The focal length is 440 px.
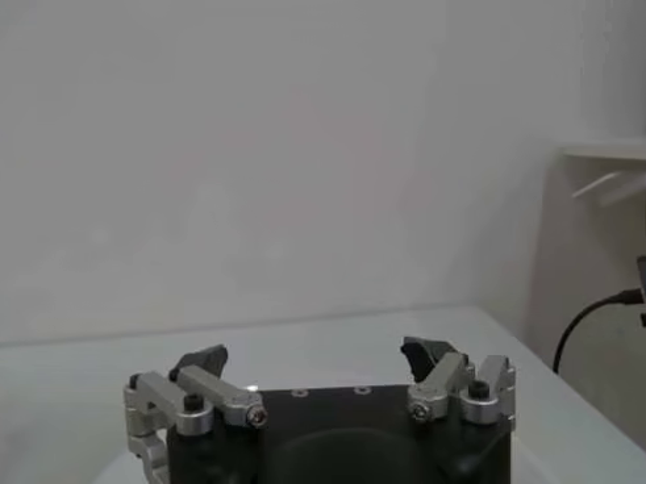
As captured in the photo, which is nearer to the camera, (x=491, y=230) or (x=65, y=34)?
(x=65, y=34)

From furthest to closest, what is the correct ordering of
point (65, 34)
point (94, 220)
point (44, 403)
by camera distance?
1. point (94, 220)
2. point (65, 34)
3. point (44, 403)

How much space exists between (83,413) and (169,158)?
1.036 feet

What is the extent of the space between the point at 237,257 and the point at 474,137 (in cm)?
35.1

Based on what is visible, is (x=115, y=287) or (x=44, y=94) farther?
(x=115, y=287)

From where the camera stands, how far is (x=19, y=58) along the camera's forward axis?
504mm

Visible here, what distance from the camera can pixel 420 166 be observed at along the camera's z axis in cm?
58.1

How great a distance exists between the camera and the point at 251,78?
534mm

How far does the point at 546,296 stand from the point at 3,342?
790 mm

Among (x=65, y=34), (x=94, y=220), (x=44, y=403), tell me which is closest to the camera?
(x=44, y=403)

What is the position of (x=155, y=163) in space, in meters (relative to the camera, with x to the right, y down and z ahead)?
(-0.219, -0.102, 0.552)

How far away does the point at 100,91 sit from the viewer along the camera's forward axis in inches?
20.56

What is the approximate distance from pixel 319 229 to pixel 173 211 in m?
0.20

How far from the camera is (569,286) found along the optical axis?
0.64 m

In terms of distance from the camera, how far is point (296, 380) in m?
0.47

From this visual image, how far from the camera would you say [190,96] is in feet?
1.75

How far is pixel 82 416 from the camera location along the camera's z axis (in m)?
0.42

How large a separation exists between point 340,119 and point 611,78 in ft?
1.13

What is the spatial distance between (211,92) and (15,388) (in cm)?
42.6

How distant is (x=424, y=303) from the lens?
63.6 cm

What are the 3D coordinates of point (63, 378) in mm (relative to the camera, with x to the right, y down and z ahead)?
(-315, 165, 499)

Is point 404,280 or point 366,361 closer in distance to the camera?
point 366,361

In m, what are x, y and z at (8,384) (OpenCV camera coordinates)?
(-0.379, 0.172, 0.489)
